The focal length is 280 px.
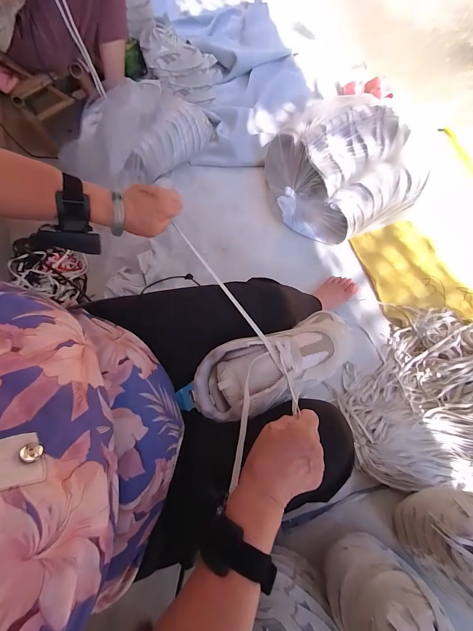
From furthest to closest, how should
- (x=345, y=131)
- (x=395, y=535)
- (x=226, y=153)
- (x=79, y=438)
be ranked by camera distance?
(x=226, y=153) → (x=345, y=131) → (x=395, y=535) → (x=79, y=438)

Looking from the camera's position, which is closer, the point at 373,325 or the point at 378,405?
the point at 378,405

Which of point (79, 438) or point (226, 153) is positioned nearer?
point (79, 438)

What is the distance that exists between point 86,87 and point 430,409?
1.529m

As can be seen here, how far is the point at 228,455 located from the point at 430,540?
0.426 meters

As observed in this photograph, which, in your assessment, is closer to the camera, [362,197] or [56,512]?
[56,512]

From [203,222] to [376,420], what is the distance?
0.781 m

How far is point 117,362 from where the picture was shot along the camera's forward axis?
0.313m

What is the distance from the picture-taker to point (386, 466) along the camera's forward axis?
2.076 feet

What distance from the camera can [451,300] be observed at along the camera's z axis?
0.811 metres

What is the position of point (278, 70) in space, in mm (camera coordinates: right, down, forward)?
(176, -1033, 1177)

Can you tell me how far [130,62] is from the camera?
3.809 feet

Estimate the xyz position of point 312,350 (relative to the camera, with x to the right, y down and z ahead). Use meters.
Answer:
(0.108, 0.050, 0.398)

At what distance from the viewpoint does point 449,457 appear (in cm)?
64.9

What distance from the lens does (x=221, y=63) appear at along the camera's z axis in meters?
1.213

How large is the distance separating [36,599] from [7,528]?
4.5cm

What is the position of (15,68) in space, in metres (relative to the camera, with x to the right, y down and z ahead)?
(-0.720, -0.802, 0.908)

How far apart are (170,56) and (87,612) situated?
1.444 m

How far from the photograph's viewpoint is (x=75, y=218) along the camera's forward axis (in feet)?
1.205

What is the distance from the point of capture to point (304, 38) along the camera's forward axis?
1267 mm

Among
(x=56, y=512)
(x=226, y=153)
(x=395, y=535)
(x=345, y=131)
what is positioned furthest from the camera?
(x=226, y=153)

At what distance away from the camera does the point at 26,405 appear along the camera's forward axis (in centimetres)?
18.5

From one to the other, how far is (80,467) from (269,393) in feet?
0.796
